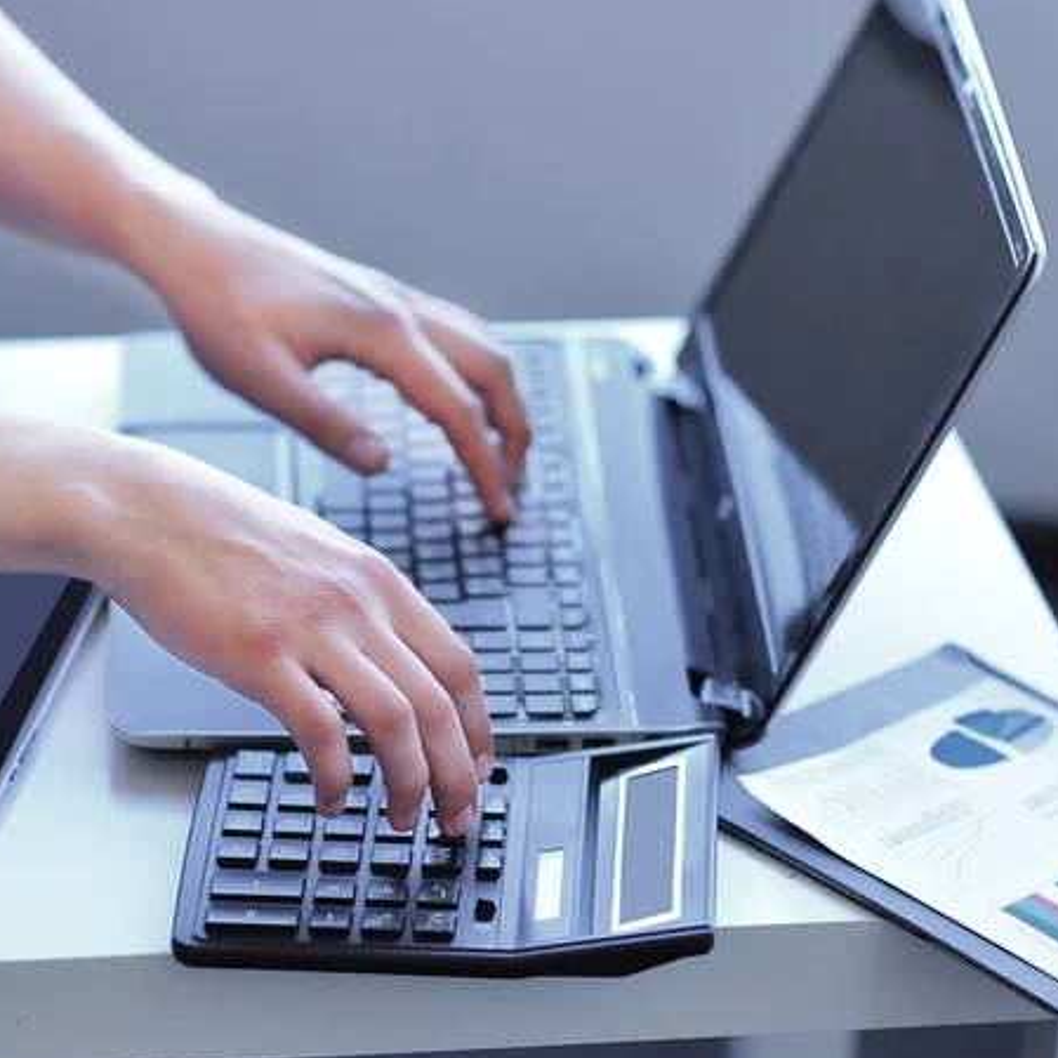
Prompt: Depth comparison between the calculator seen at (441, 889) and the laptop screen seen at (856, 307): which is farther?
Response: That's the laptop screen.

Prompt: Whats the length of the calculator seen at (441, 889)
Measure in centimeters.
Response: I make the calculator seen at (441, 889) about 18.2 cm.

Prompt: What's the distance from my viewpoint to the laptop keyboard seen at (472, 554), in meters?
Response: The camera is 1.269 m from the laptop keyboard seen at (472, 554).

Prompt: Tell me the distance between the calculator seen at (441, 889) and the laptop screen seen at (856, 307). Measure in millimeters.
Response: roughly 329 mm

